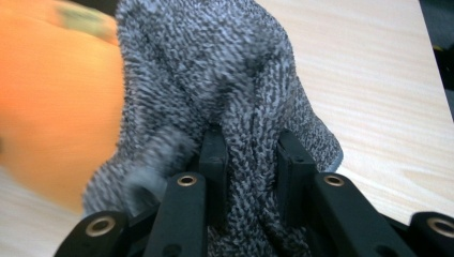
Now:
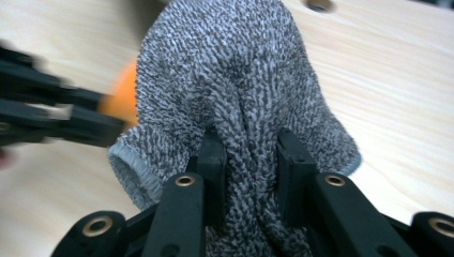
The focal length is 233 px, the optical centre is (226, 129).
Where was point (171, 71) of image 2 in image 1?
moved
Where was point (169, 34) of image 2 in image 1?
moved
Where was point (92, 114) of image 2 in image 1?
moved
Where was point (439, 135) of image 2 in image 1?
[381, 105]
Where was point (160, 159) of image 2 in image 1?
moved
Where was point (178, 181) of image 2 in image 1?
on the gripper
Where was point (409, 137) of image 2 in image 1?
[353, 110]
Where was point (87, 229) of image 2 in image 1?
on the gripper
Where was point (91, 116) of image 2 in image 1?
moved
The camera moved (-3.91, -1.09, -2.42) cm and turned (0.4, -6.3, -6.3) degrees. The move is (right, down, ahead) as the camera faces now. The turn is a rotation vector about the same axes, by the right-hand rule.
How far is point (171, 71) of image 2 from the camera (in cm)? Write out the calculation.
Match in image 1: it moved, so can't triangulate
Estimated depth: about 8.5 cm
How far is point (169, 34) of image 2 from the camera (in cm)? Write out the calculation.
Match in image 1: it moved, so can't triangulate
Estimated depth: about 8.8 cm
